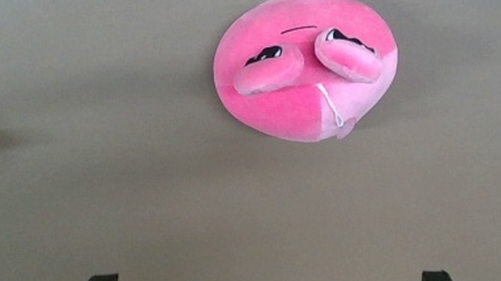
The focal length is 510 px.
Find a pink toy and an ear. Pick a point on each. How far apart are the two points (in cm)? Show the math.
Pink toy: pixel (306, 61), depth ~ 45.1 cm
Ear: pixel (276, 67), depth ~ 41.4 cm
Offset in the image plane ~ 2.5 cm
Depth offset = 45.1 - 41.4 = 3.7 cm
Straight-line distance = sqrt(offset in the image plane**2 + depth offset**2) = sqrt(2.5**2 + 3.7**2) = 4.5 cm
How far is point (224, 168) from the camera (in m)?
0.638
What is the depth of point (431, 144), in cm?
63.0
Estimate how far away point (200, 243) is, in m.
0.660
